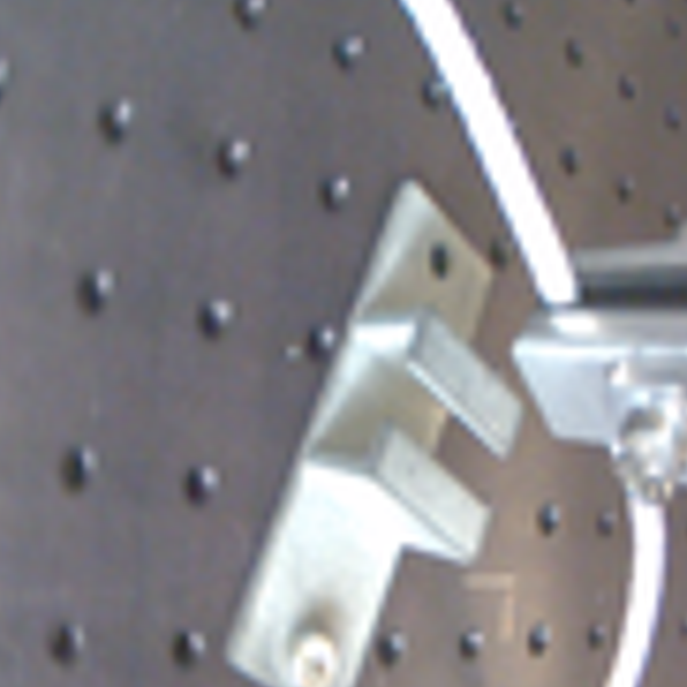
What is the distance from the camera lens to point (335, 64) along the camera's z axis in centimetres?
17.2

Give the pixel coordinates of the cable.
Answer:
(479, 124)

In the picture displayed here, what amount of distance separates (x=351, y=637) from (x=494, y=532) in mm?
47

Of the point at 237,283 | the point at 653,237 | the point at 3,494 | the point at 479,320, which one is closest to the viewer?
the point at 3,494

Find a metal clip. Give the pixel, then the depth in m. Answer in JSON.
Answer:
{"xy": [381, 464], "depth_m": 0.142}

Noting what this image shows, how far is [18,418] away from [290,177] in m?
0.067

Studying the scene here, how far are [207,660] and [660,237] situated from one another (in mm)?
169

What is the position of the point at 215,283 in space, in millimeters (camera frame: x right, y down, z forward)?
(-25, -9, 156)

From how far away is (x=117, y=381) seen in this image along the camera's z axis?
0.145 m

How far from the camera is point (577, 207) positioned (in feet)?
0.700

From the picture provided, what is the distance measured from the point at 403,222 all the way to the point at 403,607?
6.6 cm

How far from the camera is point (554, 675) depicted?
20.6 centimetres

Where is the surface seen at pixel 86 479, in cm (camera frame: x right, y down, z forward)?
(-4.8, 1.9, 14.1)

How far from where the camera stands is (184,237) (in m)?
0.152

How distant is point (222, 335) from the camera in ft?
0.513

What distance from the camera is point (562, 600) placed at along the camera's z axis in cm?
20.7

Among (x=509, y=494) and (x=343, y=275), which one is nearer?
(x=343, y=275)

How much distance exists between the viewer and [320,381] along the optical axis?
168 mm

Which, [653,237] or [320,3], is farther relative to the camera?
[653,237]
